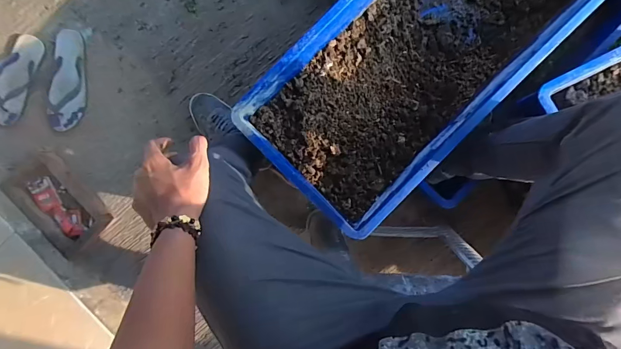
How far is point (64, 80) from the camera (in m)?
0.913
